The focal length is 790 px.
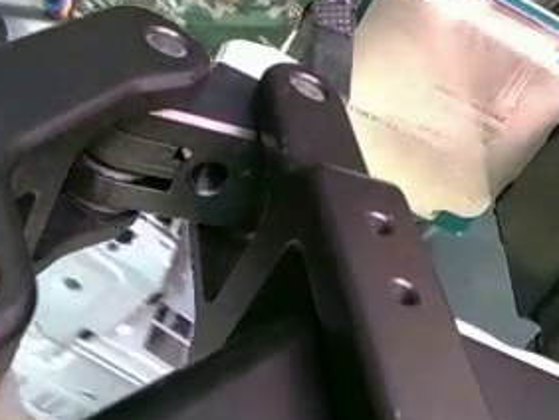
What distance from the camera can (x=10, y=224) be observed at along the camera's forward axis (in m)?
0.072

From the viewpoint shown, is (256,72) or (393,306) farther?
(256,72)

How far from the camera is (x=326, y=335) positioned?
0.076m

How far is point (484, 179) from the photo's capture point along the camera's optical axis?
0.152 meters

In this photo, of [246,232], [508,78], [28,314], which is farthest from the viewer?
[508,78]

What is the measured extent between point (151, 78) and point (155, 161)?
1.2cm

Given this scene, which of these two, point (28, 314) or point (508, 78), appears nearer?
point (28, 314)

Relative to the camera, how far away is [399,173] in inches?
6.02

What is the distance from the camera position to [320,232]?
83 millimetres

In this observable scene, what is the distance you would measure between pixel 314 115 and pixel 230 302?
0.026 meters

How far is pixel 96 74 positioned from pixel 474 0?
0.071 meters

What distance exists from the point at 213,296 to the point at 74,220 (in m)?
0.020

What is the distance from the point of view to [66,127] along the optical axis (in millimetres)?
86

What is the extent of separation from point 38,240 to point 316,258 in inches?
1.38

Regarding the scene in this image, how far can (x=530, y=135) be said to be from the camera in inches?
5.68

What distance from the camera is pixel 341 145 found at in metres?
0.101

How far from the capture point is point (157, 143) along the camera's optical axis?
0.336ft

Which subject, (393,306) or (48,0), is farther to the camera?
(48,0)

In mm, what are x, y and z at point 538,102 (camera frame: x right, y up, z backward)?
(47, 20, -139)

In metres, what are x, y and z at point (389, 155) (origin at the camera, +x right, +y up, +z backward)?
(0.021, 0.010, -0.150)

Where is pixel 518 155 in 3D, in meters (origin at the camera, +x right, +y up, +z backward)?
(0.046, 0.010, -0.148)

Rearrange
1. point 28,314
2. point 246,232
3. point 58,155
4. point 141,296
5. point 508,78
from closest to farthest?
point 28,314 < point 58,155 < point 246,232 < point 508,78 < point 141,296

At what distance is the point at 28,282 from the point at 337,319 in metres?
0.027
